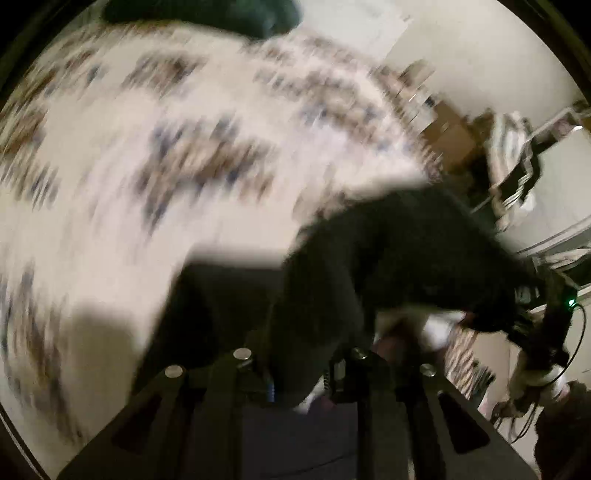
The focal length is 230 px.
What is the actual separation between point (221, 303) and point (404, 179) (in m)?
0.485

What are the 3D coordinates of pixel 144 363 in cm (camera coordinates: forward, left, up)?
(16.7, 15.4, -11.8)

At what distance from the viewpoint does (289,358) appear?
8.8cm

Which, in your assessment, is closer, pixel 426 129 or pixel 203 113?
pixel 203 113

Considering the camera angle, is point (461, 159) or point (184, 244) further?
point (461, 159)

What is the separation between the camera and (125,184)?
0.223 metres

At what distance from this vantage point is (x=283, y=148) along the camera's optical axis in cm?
35.5

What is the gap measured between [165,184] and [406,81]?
1.740 meters

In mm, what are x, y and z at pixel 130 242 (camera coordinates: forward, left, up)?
(208, 192, 6)

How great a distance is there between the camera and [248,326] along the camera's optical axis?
0.211 m

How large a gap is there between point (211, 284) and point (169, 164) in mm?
180

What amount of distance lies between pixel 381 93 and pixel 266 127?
704 millimetres

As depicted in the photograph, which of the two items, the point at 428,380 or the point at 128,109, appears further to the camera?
the point at 128,109

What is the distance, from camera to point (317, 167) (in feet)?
1.209

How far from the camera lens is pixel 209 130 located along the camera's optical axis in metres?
0.308

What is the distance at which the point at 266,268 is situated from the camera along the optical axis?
251mm

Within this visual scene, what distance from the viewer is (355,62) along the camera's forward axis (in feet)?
2.777

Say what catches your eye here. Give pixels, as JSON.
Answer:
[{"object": "floral bed cover", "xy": [111, 155]}, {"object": "small black knitted sweater", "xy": [399, 259]}]
